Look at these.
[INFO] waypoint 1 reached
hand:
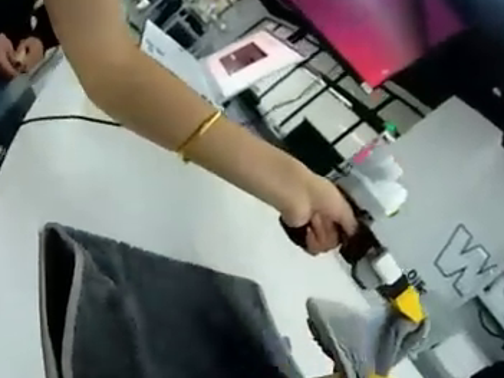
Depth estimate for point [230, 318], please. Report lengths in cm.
36.5
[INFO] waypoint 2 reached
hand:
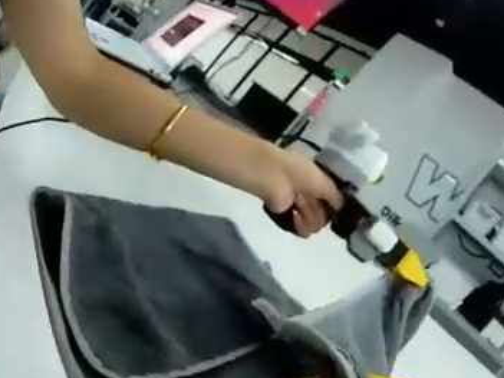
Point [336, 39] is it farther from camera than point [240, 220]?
yes
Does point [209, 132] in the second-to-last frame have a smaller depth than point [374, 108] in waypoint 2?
yes
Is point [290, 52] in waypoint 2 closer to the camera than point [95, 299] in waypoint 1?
no
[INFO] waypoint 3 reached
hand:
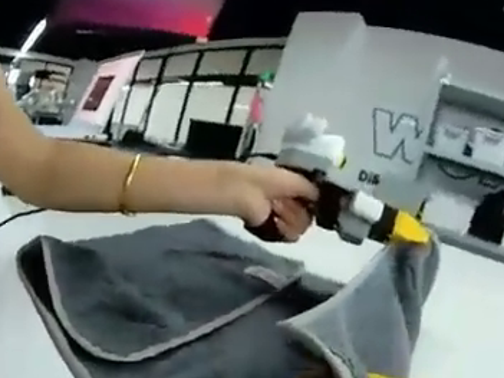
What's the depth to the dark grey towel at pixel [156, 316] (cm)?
21.7
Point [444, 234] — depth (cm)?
180.4
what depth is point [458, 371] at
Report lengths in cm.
19.6
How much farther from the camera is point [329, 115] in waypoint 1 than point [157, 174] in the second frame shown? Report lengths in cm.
367.0
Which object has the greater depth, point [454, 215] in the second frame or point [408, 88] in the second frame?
point [408, 88] in the second frame
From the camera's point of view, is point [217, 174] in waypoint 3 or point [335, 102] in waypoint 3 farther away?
point [335, 102] in waypoint 3
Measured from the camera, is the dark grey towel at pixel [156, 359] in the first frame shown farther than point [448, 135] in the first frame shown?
no
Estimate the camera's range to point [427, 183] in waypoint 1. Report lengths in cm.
251.9
